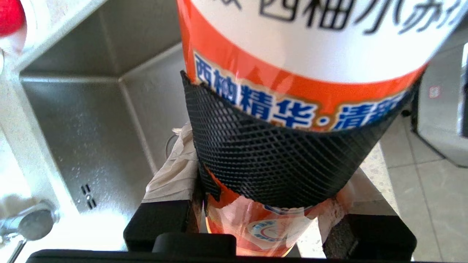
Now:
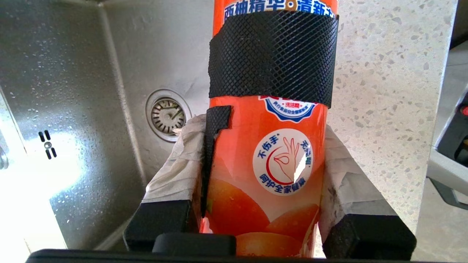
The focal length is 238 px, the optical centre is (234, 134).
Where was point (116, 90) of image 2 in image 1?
[139, 144]
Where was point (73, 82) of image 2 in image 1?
[104, 142]
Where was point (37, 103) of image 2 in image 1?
[78, 163]
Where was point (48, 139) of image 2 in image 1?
[88, 192]
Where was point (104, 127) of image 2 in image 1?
[133, 177]
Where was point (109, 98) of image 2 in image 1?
[135, 151]
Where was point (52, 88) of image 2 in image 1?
[89, 149]
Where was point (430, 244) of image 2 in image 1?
out of view
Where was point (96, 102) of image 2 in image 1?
[125, 156]
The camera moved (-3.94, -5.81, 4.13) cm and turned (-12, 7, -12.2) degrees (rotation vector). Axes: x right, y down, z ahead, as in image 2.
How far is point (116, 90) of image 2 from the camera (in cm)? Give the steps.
In image 1: (139, 144)
Lens distortion: small
With the camera's turn undone = (139, 144) rotated by (12, -7, 12.2) degrees = (106, 68)
Shift in y = 68 - 90 = -22 px
Pixels from centre = 68 - 134 = -66 px
Depth = (focal length * move down - pixels from centre * move ahead) / shift = (238 * (-5.81) - (-66) * 4.13) / (-22) = (-1382.78 - (-272.58)) / (-22) = -1110.2 / (-22) = 50.5 cm
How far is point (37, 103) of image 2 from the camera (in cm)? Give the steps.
In image 1: (78, 163)
Lens distortion: small
With the camera's turn undone = (78, 163) rotated by (12, -7, 12.2) degrees = (33, 73)
Shift in y = 73 - 103 = -30 px
Pixels from centre = 73 - 134 = -61 px
Depth = (focal length * move down - pixels from centre * move ahead) / shift = (238 * (-5.81) - (-61) * 4.13) / (-30) = (-1382.78 - (-251.93)) / (-30) = -1130.85 / (-30) = 37.7 cm
